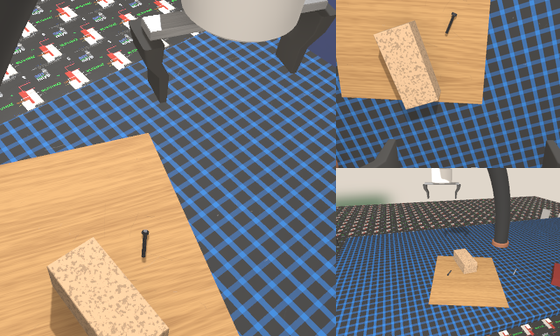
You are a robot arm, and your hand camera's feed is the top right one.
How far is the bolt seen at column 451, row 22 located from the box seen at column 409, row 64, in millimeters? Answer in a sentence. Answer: A string stretched from the bolt seen at column 451, row 22 to the box seen at column 409, row 64 would measure 97mm.
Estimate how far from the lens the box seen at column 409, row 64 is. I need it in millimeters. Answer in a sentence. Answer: Looking through the camera, the box seen at column 409, row 64 is about 395mm away.
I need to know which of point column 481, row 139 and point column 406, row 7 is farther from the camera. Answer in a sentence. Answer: Out of point column 481, row 139 and point column 406, row 7, the one further from the camera is point column 481, row 139.
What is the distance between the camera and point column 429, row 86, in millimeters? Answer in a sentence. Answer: Measured from the camera, point column 429, row 86 is 404mm away.
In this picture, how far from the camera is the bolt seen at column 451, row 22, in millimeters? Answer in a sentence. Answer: From where the picture was taken, the bolt seen at column 451, row 22 is about 409mm away.
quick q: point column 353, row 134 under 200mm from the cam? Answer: no
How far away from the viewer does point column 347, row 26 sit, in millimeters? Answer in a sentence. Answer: As far as I can tell, point column 347, row 26 is 431mm from the camera.
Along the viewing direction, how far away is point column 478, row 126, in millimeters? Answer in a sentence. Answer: The range from the camera to point column 478, row 126 is 473mm.
